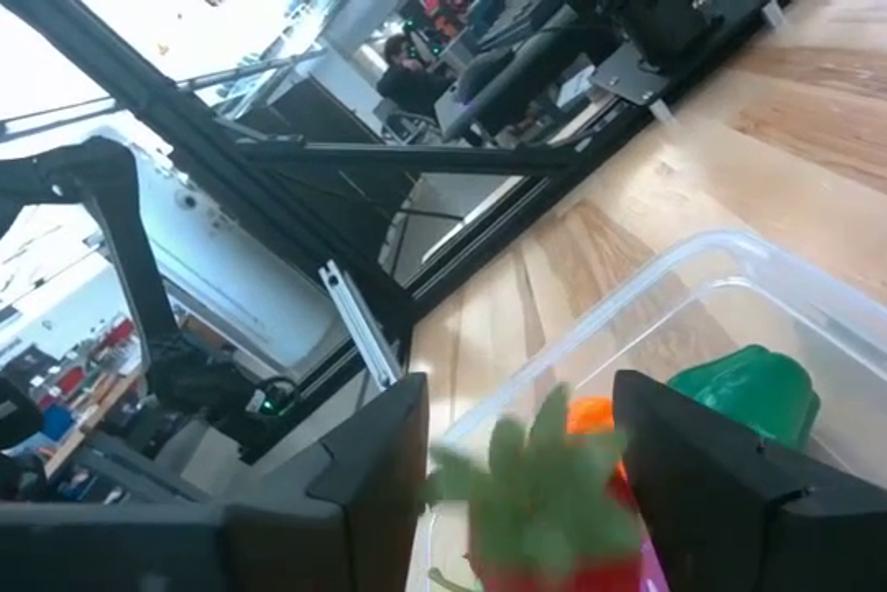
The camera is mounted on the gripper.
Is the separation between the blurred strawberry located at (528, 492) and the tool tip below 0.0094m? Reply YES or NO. NO
